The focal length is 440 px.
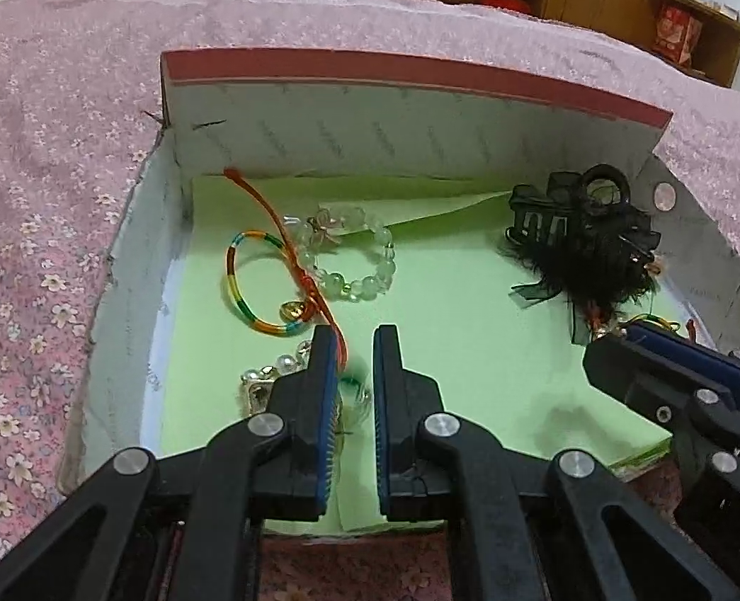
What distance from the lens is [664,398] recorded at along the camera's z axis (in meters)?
0.100

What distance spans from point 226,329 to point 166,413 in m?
0.043

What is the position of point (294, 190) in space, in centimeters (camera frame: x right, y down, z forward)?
(-3.7, -5.3, 20.5)

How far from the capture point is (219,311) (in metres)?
0.170

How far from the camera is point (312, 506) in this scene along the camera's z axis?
7.1 centimetres

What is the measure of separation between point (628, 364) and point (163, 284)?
0.178m

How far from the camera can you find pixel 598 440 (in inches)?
5.90

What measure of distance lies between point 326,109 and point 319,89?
11 mm

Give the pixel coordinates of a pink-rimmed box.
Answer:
(416, 71)

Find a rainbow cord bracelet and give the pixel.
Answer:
(253, 282)

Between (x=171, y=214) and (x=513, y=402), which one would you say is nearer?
(x=513, y=402)

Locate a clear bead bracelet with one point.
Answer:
[357, 253]

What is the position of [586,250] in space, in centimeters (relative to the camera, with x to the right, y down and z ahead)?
(10.5, -2.1, 19.1)

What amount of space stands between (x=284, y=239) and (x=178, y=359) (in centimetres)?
7.3

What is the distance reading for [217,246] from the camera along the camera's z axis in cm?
19.2

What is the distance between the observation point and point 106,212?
7.59 inches

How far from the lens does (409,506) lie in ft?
0.238

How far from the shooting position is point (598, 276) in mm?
193

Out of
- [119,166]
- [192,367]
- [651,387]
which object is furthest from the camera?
[119,166]

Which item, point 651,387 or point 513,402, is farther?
point 513,402
